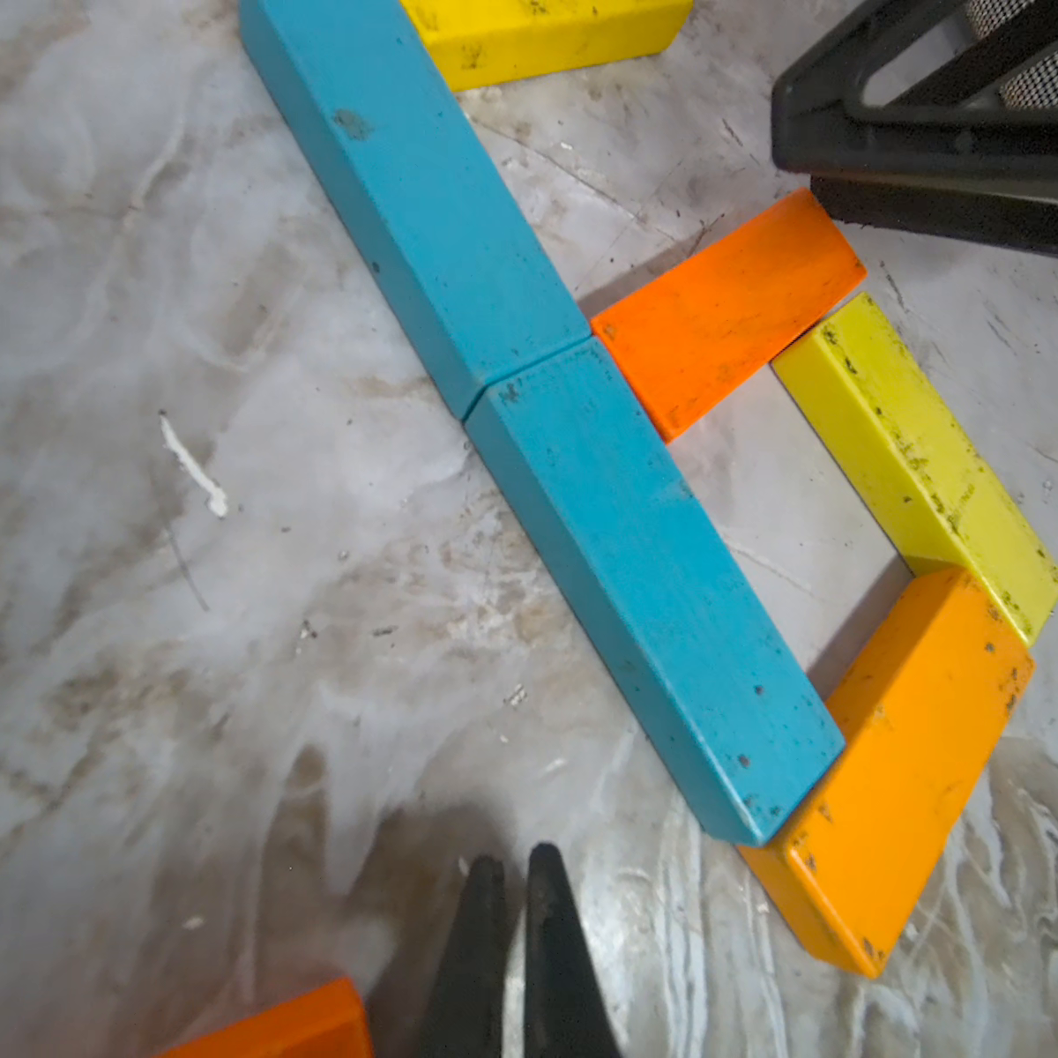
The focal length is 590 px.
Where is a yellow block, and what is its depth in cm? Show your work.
Position in the image: (936, 497)
Opposite edges: (817, 327), (1036, 640)
Size in the image = sqrt((1036 - 817)^2 + (640 - 327)^2) = 382 px
Physical size: about 8.7 cm
Distance = focal length * physical size / size in the image = 590 * 8.7 / 382 = 13.4 cm
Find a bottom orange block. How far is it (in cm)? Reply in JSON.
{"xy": [319, 1026], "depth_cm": 7.7}
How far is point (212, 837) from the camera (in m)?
0.09
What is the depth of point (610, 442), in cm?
10.9
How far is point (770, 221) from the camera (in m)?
0.14
